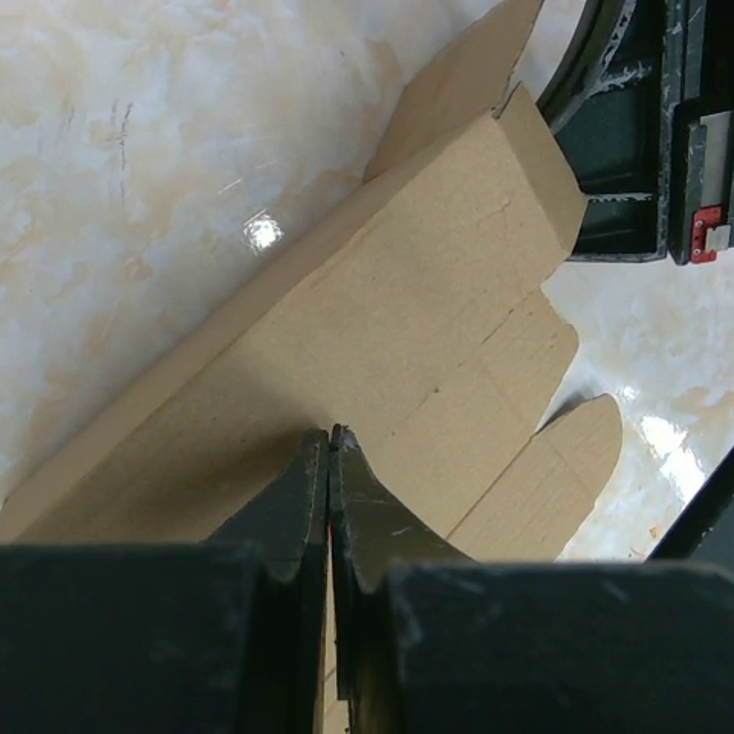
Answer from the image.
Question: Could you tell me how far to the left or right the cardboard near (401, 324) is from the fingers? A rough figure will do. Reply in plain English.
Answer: About 19 mm right, I think.

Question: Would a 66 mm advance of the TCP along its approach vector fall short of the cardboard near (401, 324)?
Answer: No.

